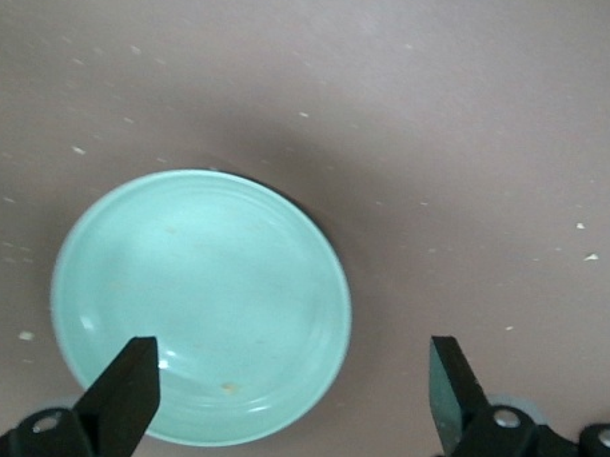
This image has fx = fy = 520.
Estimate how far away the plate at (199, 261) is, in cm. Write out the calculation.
Real size: about 20.5 cm
Edges: (82, 217), (323, 394)
Size in the image = sqrt((323 - 82)^2 + (394 - 217)^2) = 299 px
Distance from the camera = focal length * real size / size in the image = 520 * 20.5 / 299 = 35.7 cm
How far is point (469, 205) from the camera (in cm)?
35.6
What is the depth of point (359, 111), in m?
0.346
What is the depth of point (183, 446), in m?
0.393
